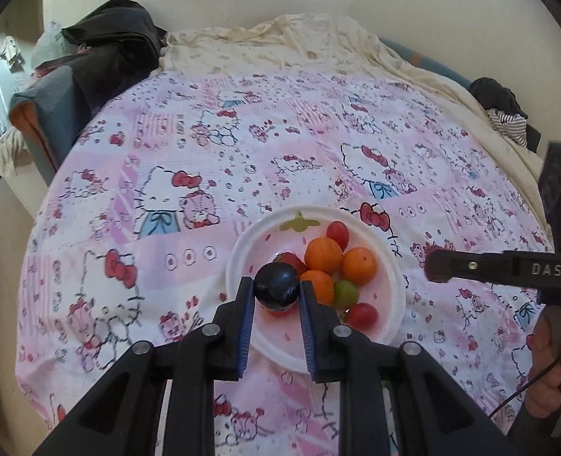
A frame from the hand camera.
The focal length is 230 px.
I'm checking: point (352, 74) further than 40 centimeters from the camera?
yes
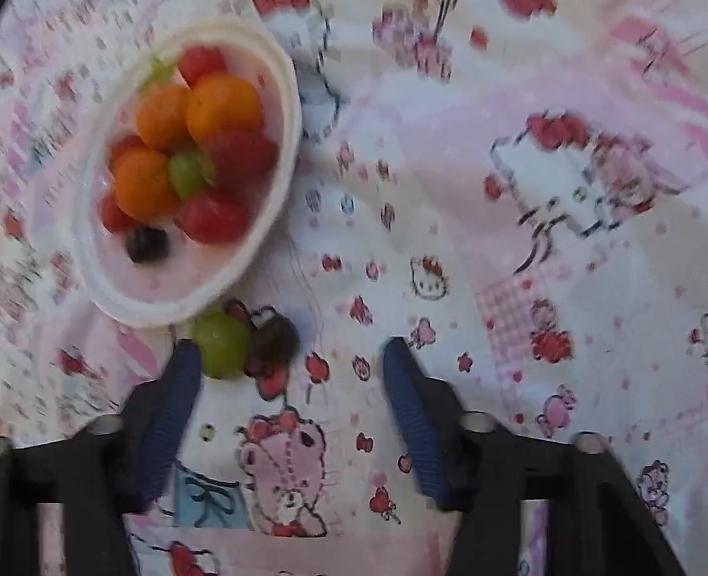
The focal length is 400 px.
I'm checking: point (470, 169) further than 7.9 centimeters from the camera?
yes
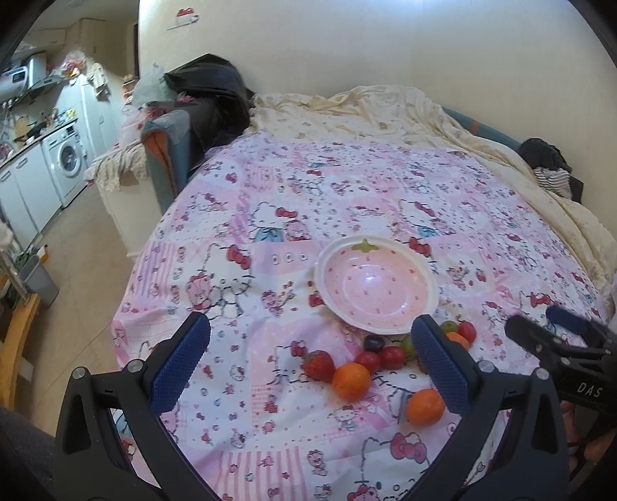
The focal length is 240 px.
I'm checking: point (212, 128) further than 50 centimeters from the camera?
yes
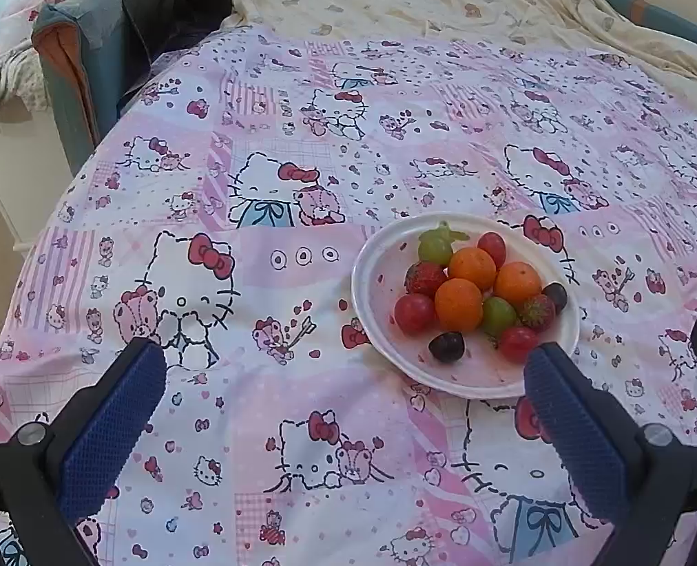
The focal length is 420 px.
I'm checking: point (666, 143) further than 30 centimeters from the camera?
yes
